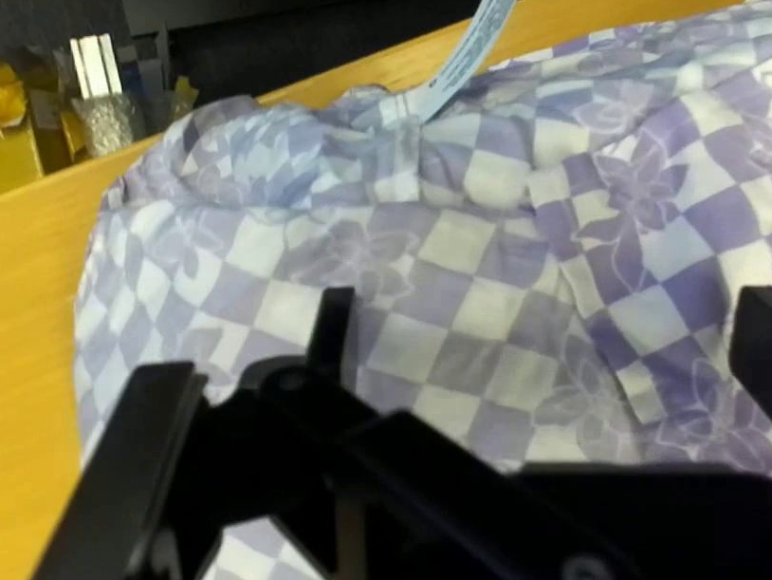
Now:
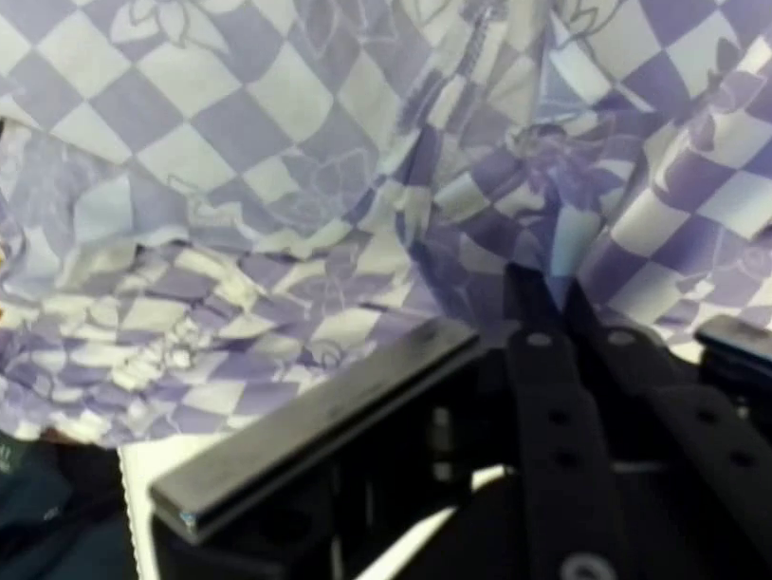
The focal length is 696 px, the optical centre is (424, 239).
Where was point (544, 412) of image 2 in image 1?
on the gripper
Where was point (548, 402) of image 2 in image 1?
on the gripper
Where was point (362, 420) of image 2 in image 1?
on the gripper
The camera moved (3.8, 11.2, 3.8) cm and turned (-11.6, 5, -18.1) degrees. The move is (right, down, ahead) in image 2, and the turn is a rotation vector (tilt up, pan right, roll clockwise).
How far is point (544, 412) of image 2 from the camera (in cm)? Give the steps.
Match in image 1: it moves with the camera, so can't triangulate
Estimated depth ≈ 9.7 cm
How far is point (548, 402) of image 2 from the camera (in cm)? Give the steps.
Match in image 1: it moves with the camera, so can't triangulate
Estimated depth ≈ 9.9 cm
